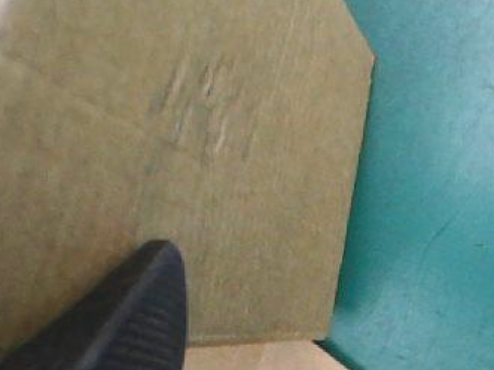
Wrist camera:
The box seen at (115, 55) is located 5.3 centimeters from the end effector's fingertips.
